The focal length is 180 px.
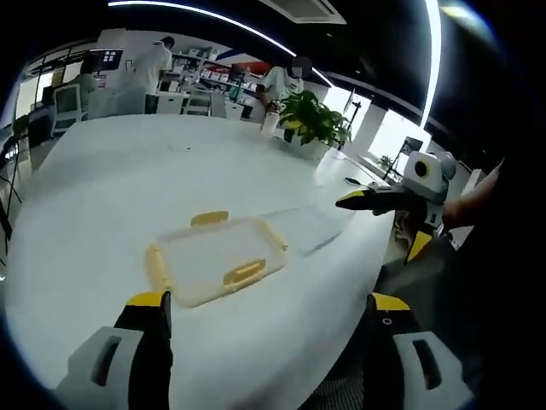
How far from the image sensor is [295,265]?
27.6 centimetres

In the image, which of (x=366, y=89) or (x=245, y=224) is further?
(x=366, y=89)

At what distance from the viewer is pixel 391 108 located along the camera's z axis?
399.1cm

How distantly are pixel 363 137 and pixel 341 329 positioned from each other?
6.00m

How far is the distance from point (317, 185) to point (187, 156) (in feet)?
1.42

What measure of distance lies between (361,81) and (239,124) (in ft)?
15.89

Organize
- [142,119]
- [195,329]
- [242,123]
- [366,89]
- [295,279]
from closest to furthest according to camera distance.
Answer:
[195,329], [295,279], [142,119], [242,123], [366,89]

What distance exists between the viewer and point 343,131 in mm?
772

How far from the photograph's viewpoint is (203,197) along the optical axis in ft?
1.08

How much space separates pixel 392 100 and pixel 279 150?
18.231 ft

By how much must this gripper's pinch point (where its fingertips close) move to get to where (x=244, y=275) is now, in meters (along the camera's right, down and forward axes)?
(-0.028, 0.024, 0.077)

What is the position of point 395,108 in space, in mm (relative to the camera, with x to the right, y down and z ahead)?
(3844, -3160, 3892)

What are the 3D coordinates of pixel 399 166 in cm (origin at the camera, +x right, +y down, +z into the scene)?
(252.2, -88.9, 279.2)

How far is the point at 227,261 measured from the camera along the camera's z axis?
0.769ft

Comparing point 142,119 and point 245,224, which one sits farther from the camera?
point 142,119

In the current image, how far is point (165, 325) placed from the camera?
6.7 centimetres

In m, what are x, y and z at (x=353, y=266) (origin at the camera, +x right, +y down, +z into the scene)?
(0.165, 0.110, 0.321)

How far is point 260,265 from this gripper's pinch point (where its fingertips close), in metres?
0.09

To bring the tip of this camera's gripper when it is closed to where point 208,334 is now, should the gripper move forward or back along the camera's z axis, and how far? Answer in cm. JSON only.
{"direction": "forward", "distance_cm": 2.3}

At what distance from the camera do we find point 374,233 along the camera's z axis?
1.587 feet

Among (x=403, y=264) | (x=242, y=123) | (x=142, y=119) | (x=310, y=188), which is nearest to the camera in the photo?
(x=403, y=264)

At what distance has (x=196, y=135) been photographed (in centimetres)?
62.5

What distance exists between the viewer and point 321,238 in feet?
1.18

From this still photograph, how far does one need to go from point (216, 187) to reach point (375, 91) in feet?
18.80

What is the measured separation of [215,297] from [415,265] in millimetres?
397

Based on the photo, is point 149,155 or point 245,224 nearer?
point 245,224

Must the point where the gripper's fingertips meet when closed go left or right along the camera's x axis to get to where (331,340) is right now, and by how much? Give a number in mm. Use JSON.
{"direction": "right", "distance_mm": 82}
